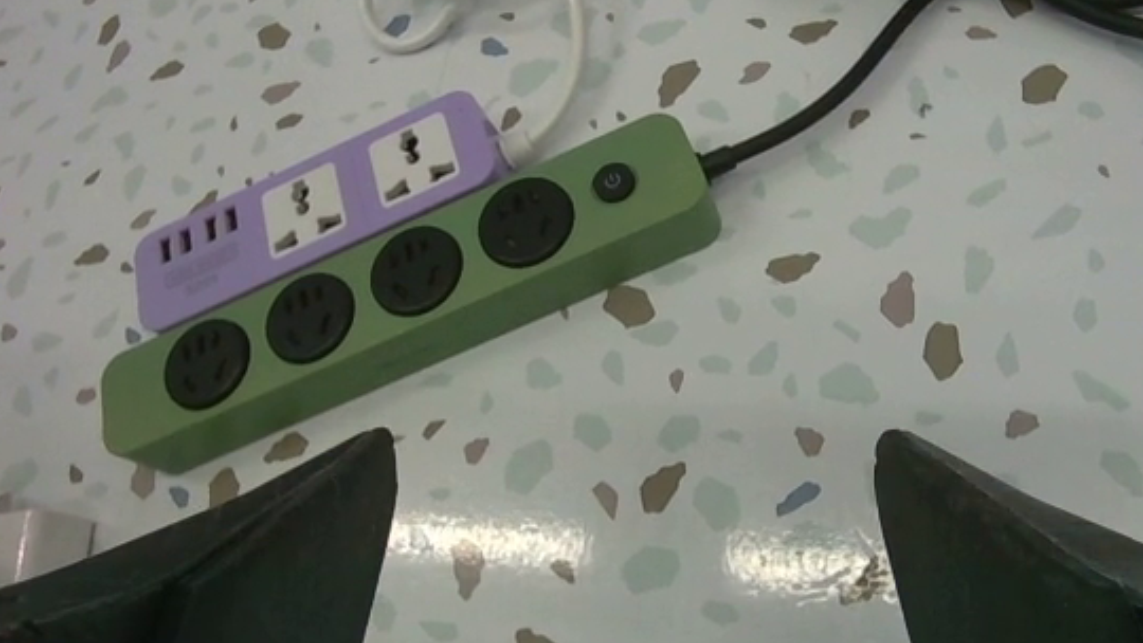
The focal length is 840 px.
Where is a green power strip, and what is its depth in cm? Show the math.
Position in the image: (612, 210)
Endpoints: (104, 435), (702, 169)
Span in the image = √((702 - 104)² + (435 - 169)²) = 654 px
True span ≈ 24.7 cm
Distance = focal length × true span / span in the image = 840 × 24.7 / 654 = 31.7 cm
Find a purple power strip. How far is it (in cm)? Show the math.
Position in the image: (428, 157)
Endpoints: (138, 288), (494, 127)
Span in the image = √((494 - 138)² + (288 - 127)²) = 391 px
True span ≈ 16.0 cm
Distance = focal length × true span / span in the image = 840 × 16.0 / 391 = 34.4 cm
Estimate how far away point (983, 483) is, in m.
0.12
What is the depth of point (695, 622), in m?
0.27
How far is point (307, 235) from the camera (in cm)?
32.5
